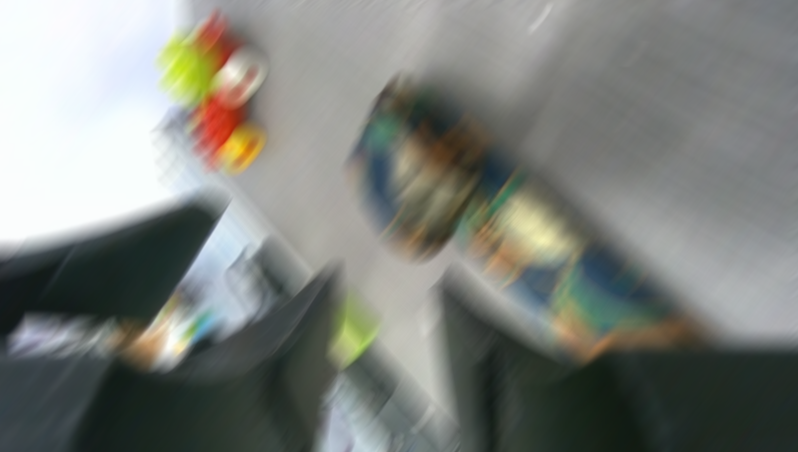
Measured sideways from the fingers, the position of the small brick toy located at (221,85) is 122 millimetres to the left.
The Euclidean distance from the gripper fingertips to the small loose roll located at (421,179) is 40 millimetres.
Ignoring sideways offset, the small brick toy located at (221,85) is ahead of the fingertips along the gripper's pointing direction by 189 millimetres.
